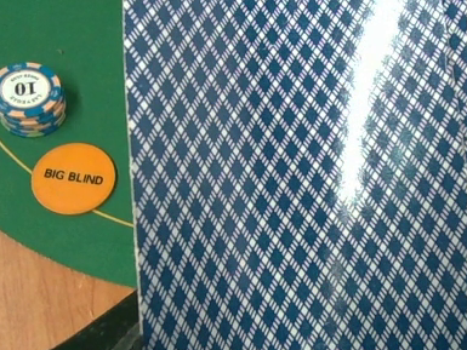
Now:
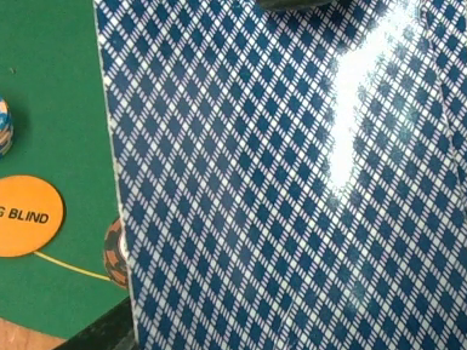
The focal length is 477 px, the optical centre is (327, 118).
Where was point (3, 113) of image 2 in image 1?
[56, 86]
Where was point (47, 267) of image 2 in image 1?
[105, 223]
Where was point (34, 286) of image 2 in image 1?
[95, 239]
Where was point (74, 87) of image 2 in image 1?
[116, 64]
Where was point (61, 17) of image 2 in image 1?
[99, 2]
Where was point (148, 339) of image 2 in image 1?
on the gripper
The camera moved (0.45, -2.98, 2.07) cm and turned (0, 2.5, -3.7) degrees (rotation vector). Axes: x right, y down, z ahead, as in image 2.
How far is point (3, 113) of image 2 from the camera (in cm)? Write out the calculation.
Same point in image 1: (56, 86)
Lens distortion: too large to triangulate
Estimated depth ≈ 28.3 cm
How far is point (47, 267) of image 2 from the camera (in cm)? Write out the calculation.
Same point in image 1: (105, 223)
Lens distortion: small
Without the rotation = (105, 223) rotated by (0, -2.5, 3.7) degrees = (73, 210)
Disparity in y = 210 - 267 = -57 px
Pixels from centre = 210 - 118 = 92 px
Depth = (focal length × move down - pixels from centre × move ahead) / disparity = (477 × (-2.98) - 92 × 2.07) / (-57) = (-1421.46 - 190.44) / (-57) = -1611.9 / (-57) = 28.3 cm
